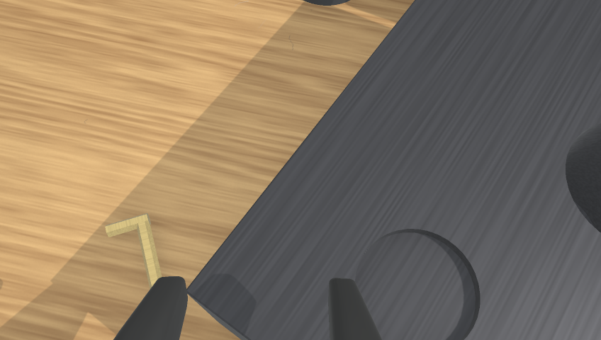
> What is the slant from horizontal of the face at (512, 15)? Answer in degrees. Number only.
0
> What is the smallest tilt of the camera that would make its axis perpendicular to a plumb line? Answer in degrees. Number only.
67
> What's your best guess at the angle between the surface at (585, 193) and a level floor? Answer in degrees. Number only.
90
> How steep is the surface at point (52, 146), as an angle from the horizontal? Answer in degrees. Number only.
0
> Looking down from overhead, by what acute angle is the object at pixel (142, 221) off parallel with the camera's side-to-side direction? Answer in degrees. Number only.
71
